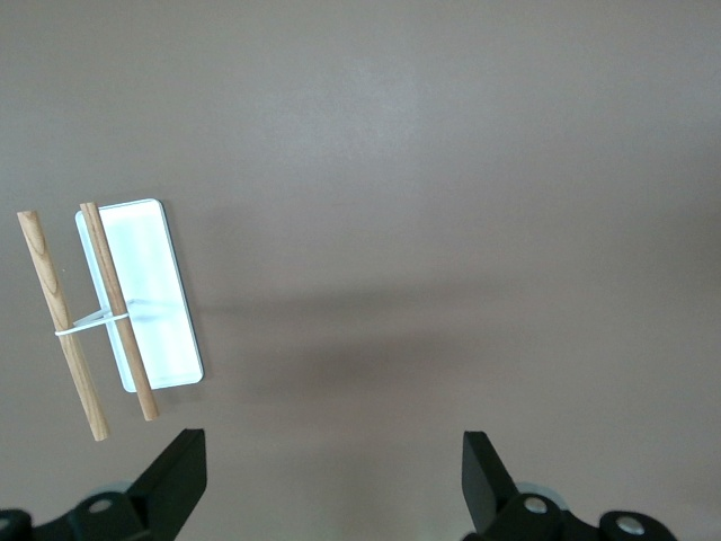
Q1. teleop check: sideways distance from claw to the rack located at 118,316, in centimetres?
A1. left 24.3 centimetres

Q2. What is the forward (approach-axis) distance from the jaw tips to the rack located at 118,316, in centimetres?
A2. 28.3 centimetres

